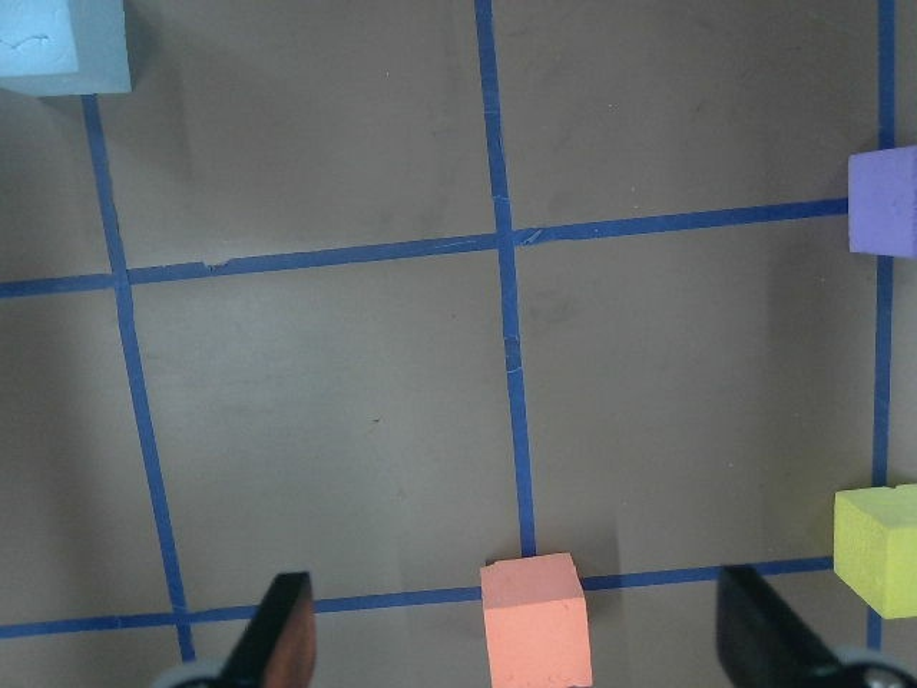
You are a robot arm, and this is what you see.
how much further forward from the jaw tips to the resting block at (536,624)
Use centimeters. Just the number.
22.5
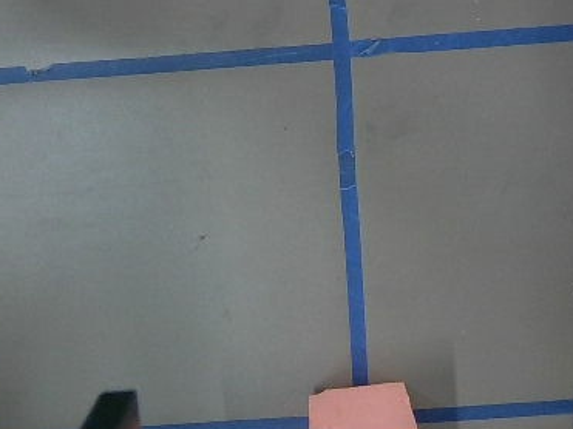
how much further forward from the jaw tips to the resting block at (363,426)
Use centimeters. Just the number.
24.0
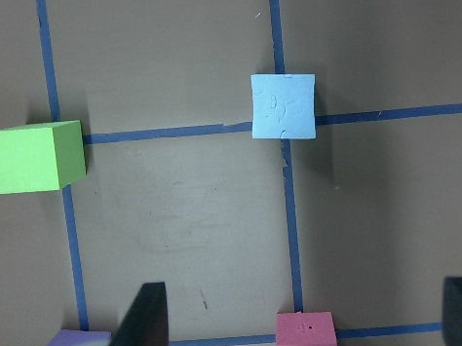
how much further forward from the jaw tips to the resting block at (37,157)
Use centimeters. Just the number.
26.4
